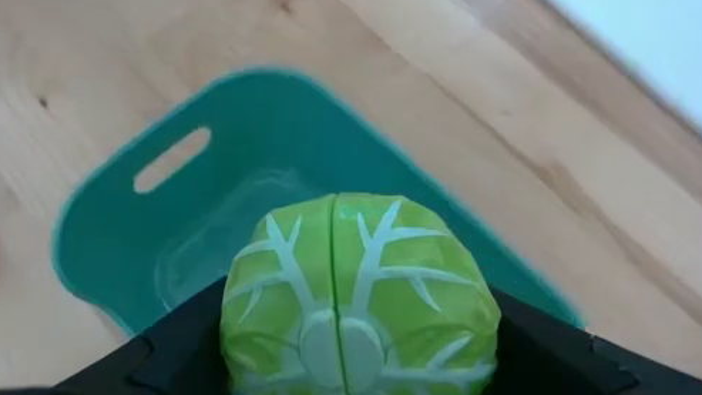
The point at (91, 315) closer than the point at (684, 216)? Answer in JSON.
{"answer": true}
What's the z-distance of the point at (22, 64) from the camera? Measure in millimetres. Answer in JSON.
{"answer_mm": 225}
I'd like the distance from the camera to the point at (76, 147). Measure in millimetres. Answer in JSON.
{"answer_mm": 209}
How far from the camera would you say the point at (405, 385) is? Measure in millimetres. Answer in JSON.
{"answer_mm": 73}
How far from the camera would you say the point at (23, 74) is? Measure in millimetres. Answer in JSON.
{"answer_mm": 223}
